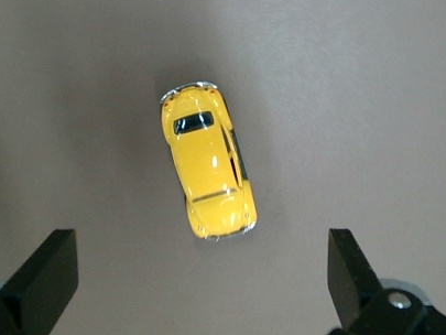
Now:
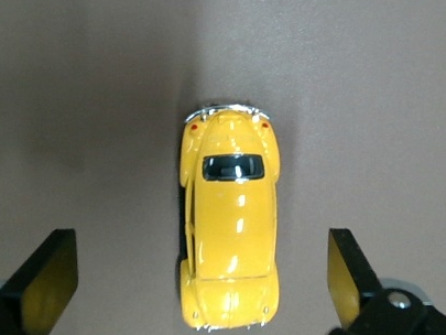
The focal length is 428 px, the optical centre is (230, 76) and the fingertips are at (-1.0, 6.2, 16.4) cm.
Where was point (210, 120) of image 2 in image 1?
[176, 97]
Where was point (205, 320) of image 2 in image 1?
[208, 230]
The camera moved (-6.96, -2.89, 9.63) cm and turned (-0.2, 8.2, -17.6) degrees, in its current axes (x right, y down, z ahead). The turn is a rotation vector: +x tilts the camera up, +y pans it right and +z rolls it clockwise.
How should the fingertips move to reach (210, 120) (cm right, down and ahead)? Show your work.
Same point in image 1: (176, 97)
Lens distortion: small
With the camera's turn undone = (176, 97) rotated by (0.2, -8.2, 17.6) degrees = (109, 69)
Shift in x = 109 - 210 = -101 px
Pixels from centre = 109 - 230 = -121 px
Depth = (focal length * move right - pixels from centre * move ahead) / shift = (428 * (-6.96) - (-121) * 9.63) / (-101) = (-2978.88 - (-1165.23)) / (-101) = -1813.65 / (-101) = 18.0 cm
Right of the camera = (x - centre x) * depth / focal length = (210 - 230) * 18.0 / 428 = -0.8 cm
Down from the camera = (y - centre y) * depth / focal length = (120 - 76) * 18.0 / 428 = 1.9 cm
From the fingertips = (right, down, depth) - fingertips = (-0.8, 1.9, 18.0) - (-1.0, 6.2, 16.4) = (0.2, -4.3, 1.6) cm
Between the fingers? no
